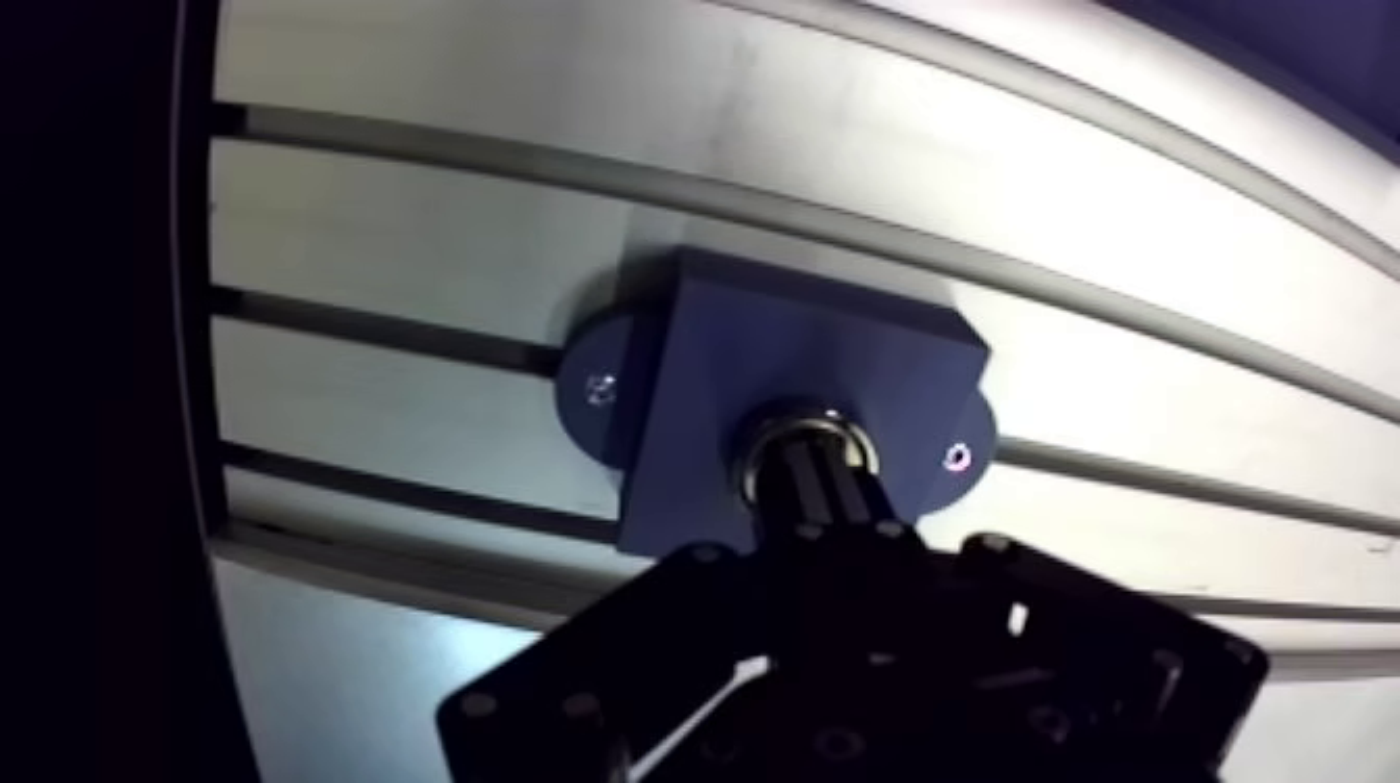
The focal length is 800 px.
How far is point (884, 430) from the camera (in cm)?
18.6
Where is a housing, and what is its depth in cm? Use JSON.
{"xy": [698, 375], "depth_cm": 17.8}
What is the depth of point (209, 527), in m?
0.221
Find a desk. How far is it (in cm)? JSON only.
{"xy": [396, 217], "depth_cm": 18.4}
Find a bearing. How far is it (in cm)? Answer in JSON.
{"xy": [798, 421], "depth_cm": 17.8}
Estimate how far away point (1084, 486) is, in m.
0.225
